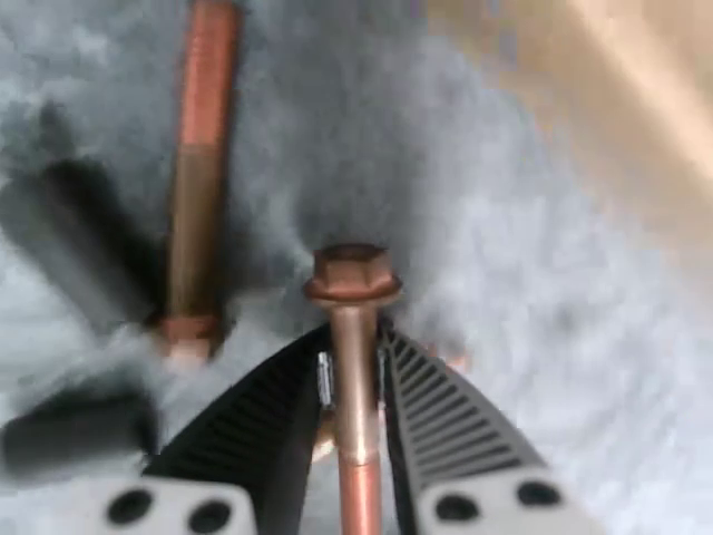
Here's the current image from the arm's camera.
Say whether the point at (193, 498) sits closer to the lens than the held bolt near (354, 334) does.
yes
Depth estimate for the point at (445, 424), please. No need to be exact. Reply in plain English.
The distance between the lens and the point at (445, 424) is 4 inches.
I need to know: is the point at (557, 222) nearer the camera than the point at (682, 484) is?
yes
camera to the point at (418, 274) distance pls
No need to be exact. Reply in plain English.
The distance between the camera and the point at (418, 274) comes out to 5 inches.
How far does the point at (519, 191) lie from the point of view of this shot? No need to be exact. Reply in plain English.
The distance between the lens and the point at (519, 191) is 5 inches.
